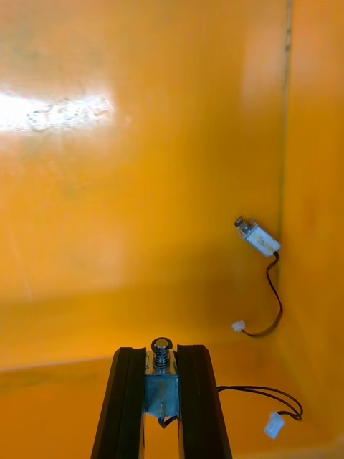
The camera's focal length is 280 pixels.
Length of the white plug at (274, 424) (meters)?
0.013 meters.
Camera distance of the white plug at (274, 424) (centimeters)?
14.2 centimeters.
